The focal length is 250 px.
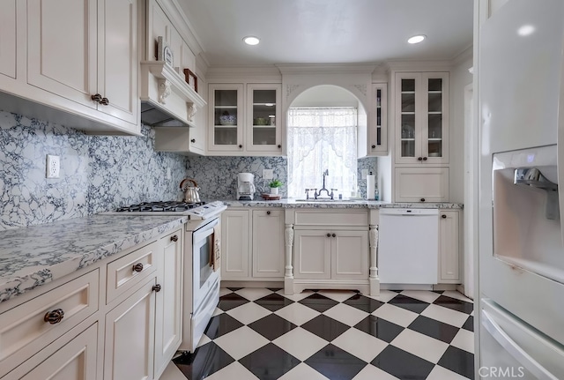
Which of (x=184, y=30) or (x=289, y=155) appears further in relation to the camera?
(x=289, y=155)

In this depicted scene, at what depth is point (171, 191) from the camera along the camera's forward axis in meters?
2.64

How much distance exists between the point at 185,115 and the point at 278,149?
1.06m

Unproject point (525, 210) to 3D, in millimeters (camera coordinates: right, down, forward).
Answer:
(711, 59, 744)

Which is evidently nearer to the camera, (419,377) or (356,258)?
(419,377)

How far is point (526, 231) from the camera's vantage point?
74 centimetres

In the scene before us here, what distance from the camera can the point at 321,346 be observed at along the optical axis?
1688 mm

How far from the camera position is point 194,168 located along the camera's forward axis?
3.10 meters

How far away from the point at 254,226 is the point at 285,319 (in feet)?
3.02

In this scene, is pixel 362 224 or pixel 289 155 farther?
pixel 289 155

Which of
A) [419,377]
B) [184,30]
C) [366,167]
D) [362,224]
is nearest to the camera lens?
[419,377]

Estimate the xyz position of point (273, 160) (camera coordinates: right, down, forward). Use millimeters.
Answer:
(-103, -368, 3129)

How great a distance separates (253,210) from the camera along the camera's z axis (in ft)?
8.49

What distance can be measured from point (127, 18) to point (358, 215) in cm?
228

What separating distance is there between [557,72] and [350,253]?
2.13m

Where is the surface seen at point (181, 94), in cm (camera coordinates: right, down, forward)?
(-77, -73, 194)

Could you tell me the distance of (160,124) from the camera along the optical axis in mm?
2240

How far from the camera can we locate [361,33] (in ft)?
7.10

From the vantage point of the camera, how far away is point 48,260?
2.21ft

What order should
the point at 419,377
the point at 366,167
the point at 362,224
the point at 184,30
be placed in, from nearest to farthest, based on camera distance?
the point at 419,377
the point at 184,30
the point at 362,224
the point at 366,167

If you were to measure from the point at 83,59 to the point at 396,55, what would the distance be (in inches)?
102

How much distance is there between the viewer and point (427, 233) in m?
2.51

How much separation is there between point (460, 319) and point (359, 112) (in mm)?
2241
